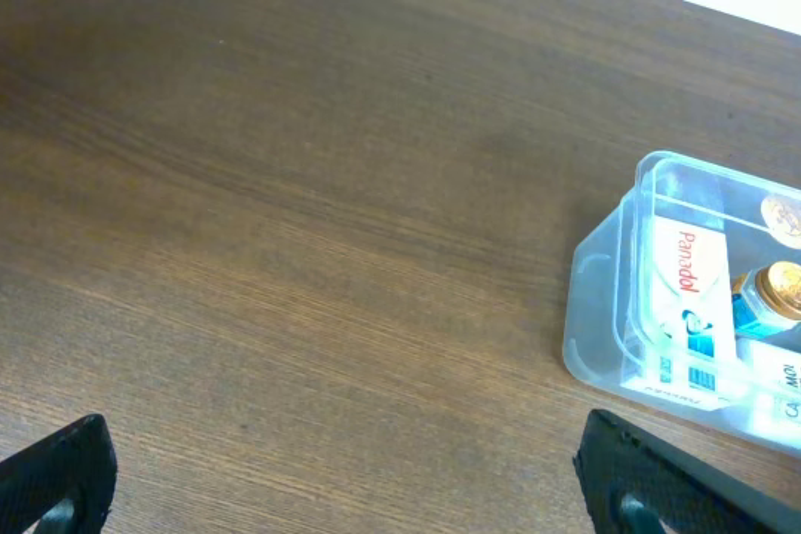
the container at (691,235) offset from gripper (L/R): right by 23.4 cm
remaining end effector advance to the container at (691,235): 23.5 cm
